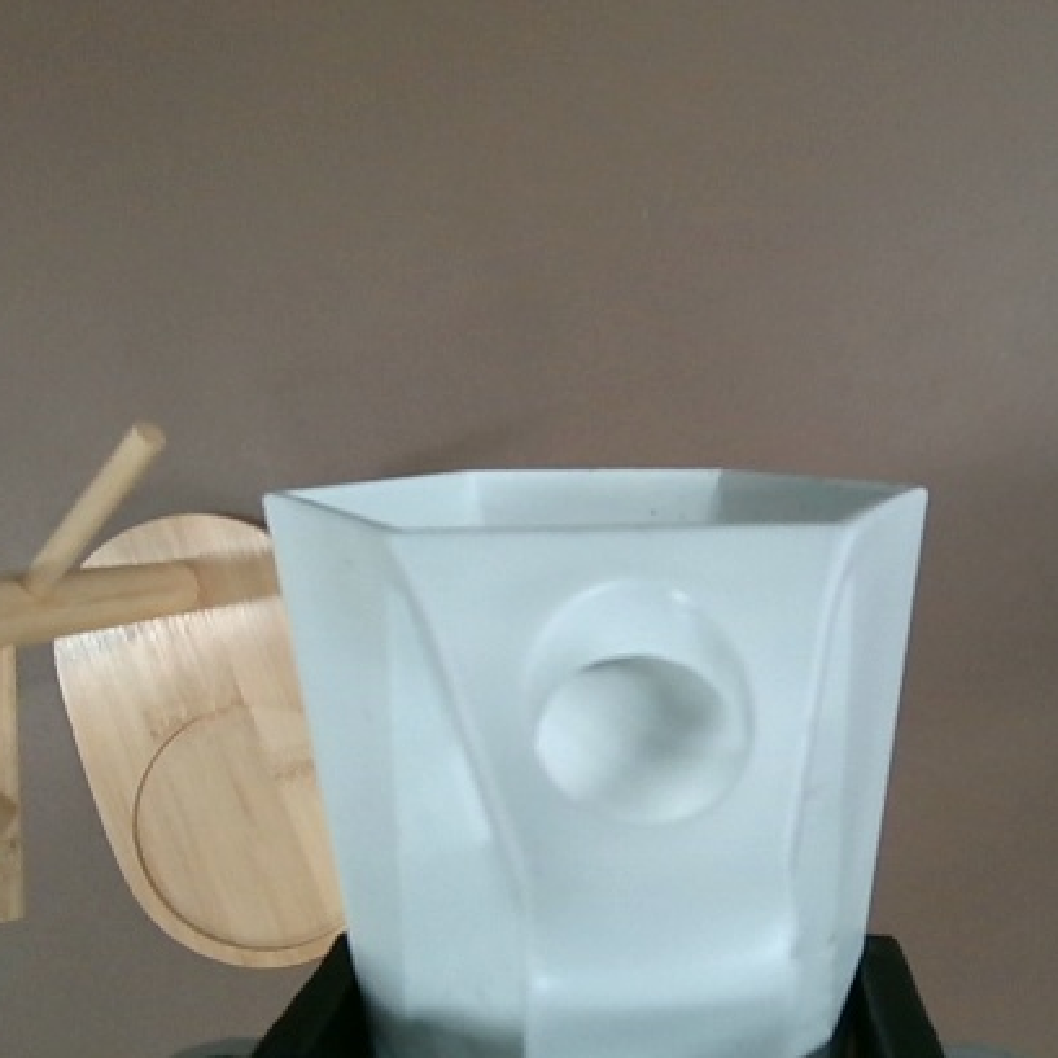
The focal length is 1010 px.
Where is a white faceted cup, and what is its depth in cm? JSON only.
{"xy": [600, 693], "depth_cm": 11.4}
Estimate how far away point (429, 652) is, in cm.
10.6
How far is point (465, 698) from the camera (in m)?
0.108
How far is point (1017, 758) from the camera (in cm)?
50.7
